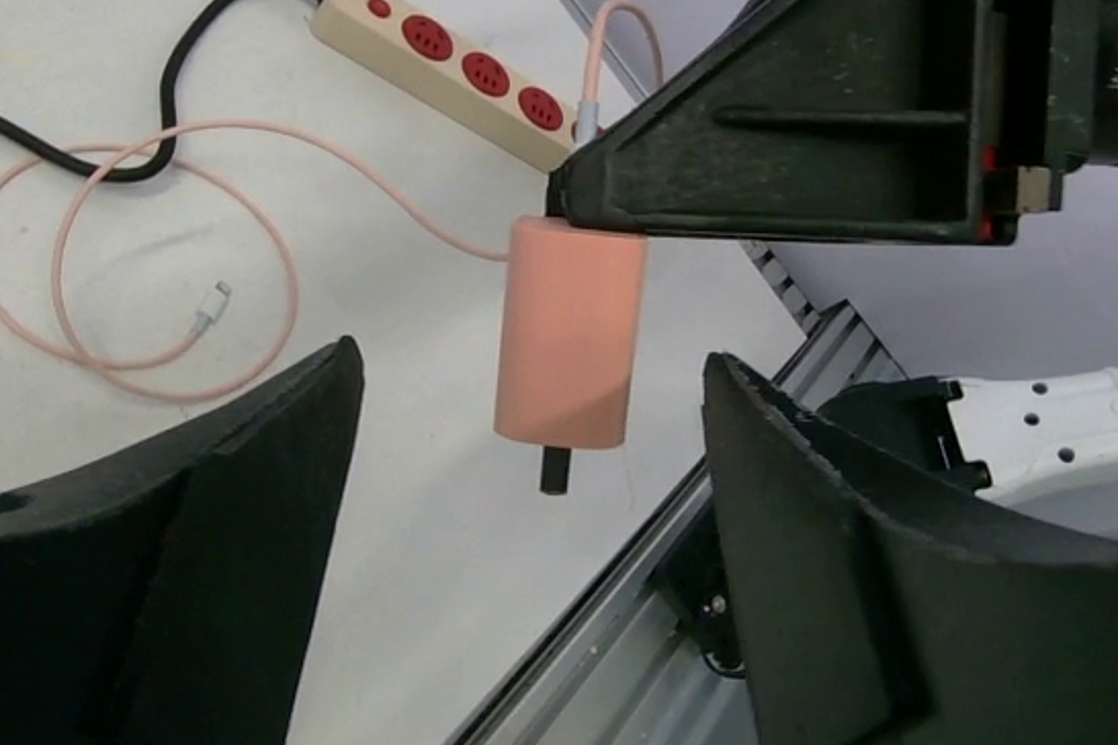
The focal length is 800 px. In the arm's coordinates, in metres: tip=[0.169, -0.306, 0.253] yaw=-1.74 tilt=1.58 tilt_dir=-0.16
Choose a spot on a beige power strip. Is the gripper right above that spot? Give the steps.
Beige power strip: pixel (363, 19)
Where the gripper would land: (514, 378)
Error right in the picture ≈ -0.008 m
Error up in the picture ≈ 0.353 m
Picture right, in the arm's axes = (cos(yaw), sin(yaw)) = (cos(-1.74), sin(-1.74)) = (-0.168, -0.986)
Picture up, in the arm's axes = (-sin(yaw), cos(yaw)) = (0.986, -0.168)
Move = error right · picture right + error up · picture up = -0.008 · (-0.168, -0.986) + 0.353 · (0.986, -0.168) = (0.349, -0.051) m
New position = tip + move = (0.169, -0.306) + (0.349, -0.051) = (0.518, -0.357) m
Distance to move = √(0.349² + (-0.051)²) = 0.353 m
Lined up (within 0.02 m)? 0.353 ≥ 0.02, so no
